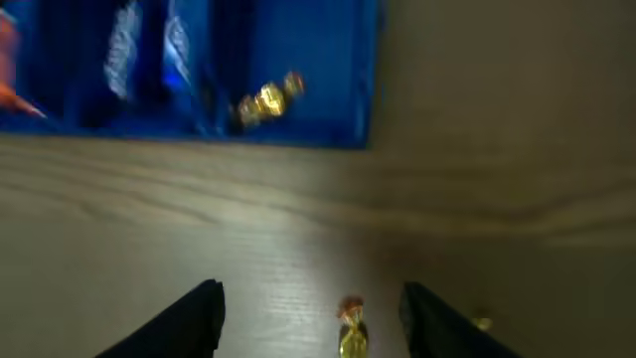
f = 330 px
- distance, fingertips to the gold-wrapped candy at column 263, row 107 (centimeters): 17.7
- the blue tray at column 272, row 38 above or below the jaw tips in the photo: above
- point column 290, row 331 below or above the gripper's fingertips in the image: below
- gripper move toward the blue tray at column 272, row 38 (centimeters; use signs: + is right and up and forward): -3.9, 5.2, 21.2
